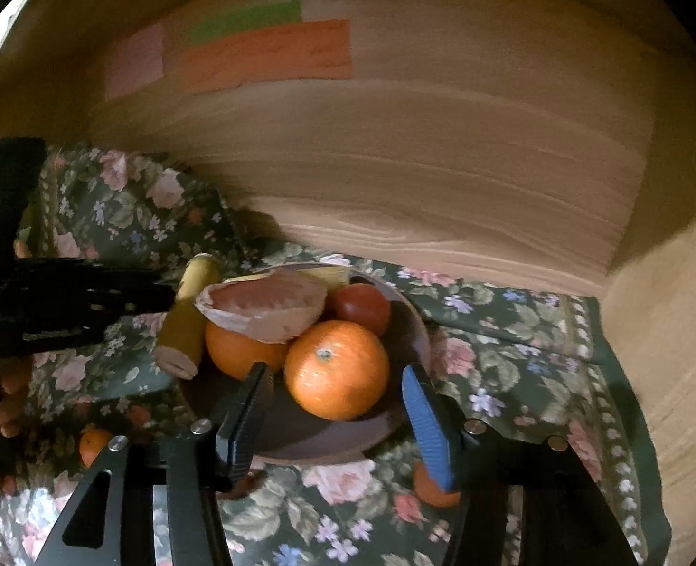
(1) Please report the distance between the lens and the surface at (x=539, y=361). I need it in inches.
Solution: 8.7 in
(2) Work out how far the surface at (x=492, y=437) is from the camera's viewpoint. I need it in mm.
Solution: 68 mm
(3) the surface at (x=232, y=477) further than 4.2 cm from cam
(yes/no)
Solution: yes
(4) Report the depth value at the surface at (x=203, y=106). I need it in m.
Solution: 0.266 m
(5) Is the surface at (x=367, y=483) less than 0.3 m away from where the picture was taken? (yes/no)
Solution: yes
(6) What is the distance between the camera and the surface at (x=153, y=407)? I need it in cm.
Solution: 17.4 cm
